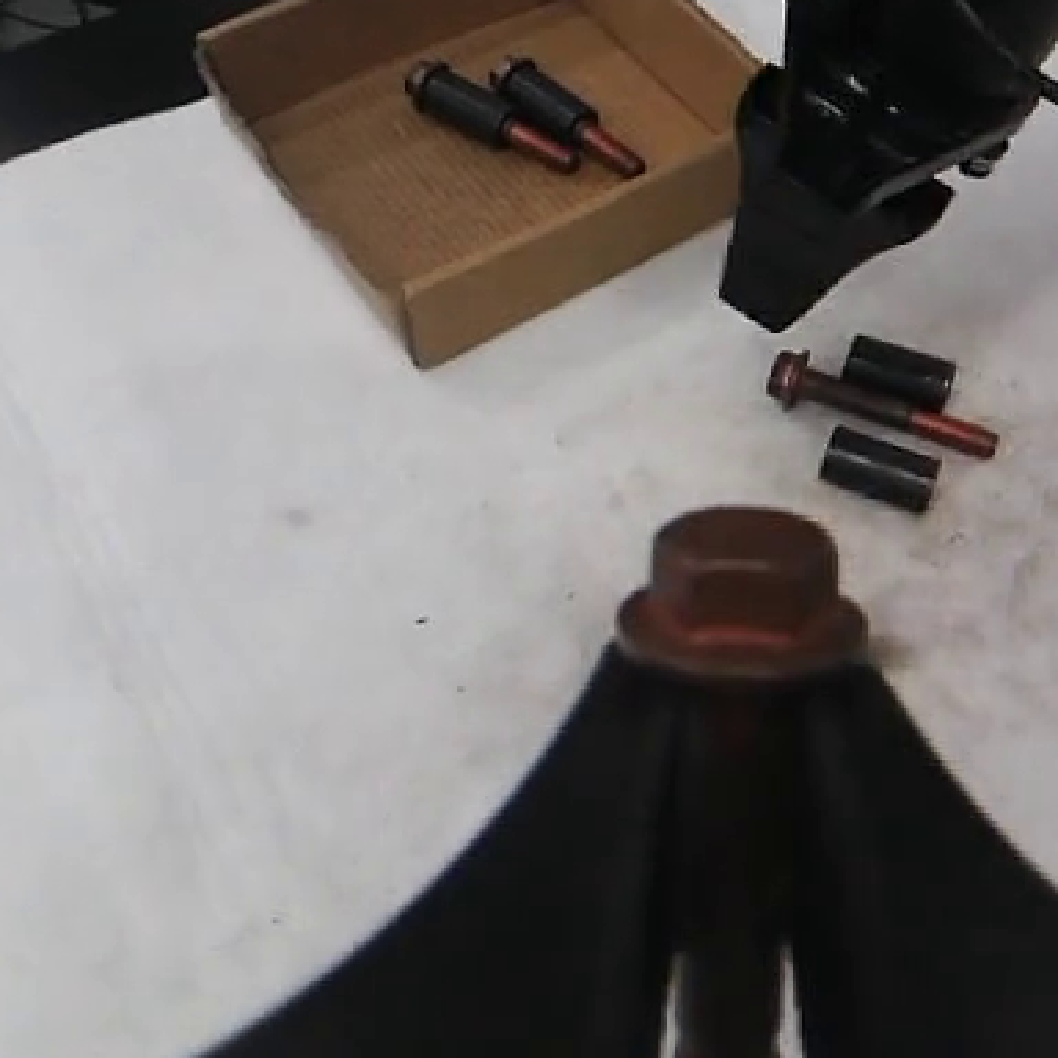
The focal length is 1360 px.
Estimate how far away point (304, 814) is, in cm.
35.6
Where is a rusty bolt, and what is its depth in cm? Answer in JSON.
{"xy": [745, 602], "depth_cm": 10.5}
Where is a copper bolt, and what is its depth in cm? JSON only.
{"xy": [794, 381], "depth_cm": 43.1}
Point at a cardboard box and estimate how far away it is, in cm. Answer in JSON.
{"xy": [365, 158], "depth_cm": 51.0}
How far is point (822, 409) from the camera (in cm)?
44.1
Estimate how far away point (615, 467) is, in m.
0.42
